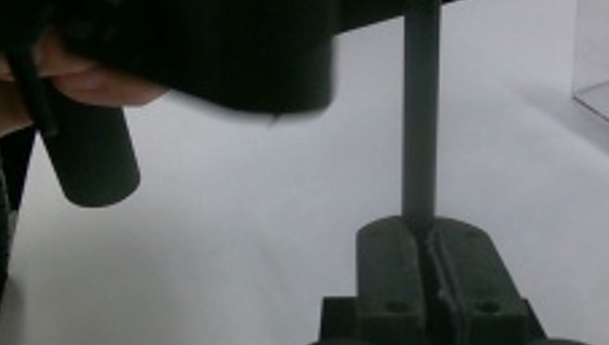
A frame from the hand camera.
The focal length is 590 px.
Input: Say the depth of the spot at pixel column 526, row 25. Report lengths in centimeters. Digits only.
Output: 43.5
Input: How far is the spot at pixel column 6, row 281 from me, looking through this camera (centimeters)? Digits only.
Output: 30.5
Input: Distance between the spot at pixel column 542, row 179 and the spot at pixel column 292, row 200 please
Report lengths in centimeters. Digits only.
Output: 12.7
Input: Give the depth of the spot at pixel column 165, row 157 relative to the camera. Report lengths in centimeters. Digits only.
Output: 37.6
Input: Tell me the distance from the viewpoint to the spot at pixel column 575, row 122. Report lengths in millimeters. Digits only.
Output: 314
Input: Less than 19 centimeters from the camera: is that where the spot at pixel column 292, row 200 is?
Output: no
